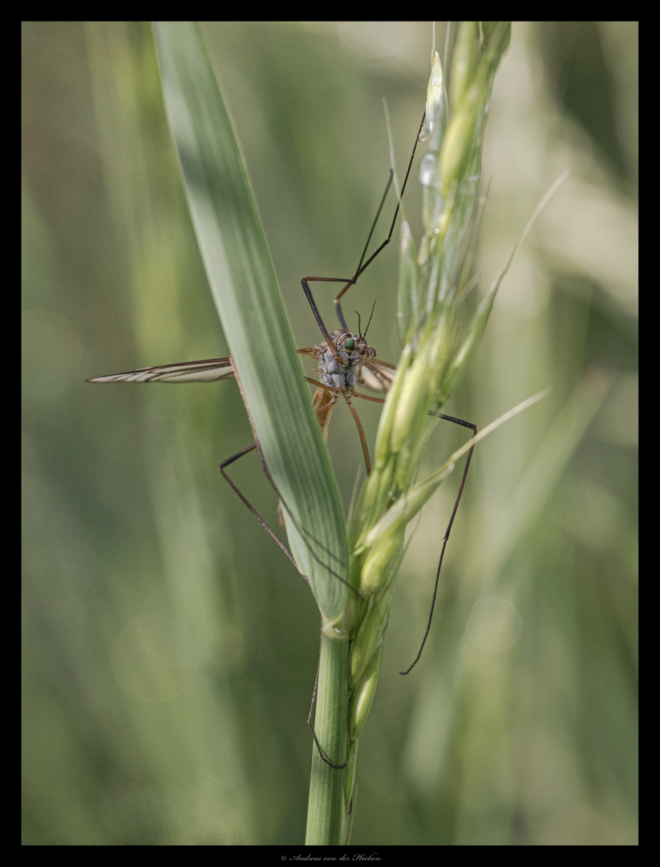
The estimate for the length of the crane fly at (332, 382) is 5.5 centimetres.
